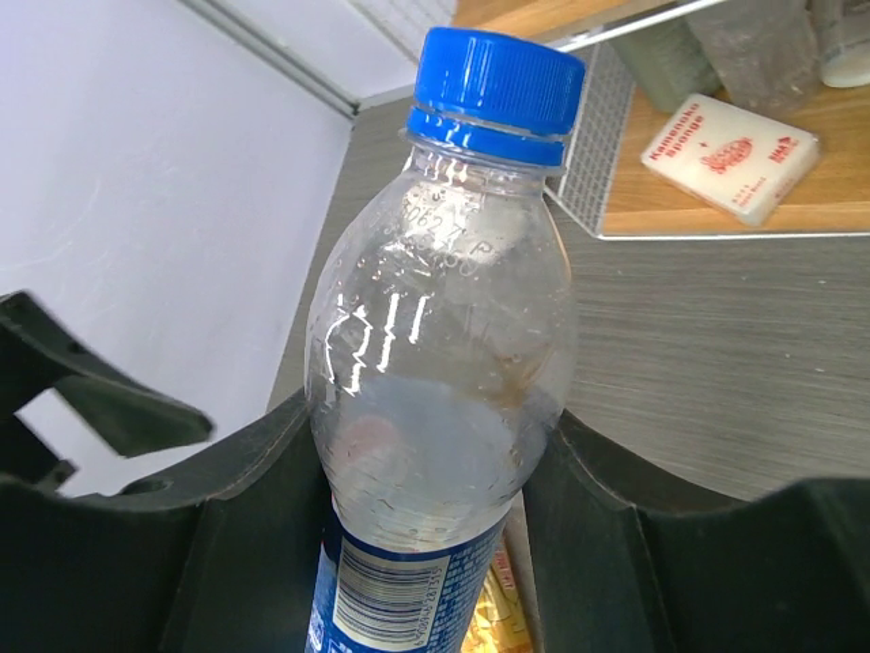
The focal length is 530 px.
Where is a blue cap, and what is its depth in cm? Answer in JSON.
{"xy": [511, 82], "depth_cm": 8.3}
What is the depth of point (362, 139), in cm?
84.7
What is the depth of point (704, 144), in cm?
41.8
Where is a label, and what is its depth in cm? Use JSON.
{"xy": [382, 601], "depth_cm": 11.4}
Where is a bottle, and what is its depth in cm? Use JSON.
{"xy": [439, 347], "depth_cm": 8.8}
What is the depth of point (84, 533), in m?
0.046
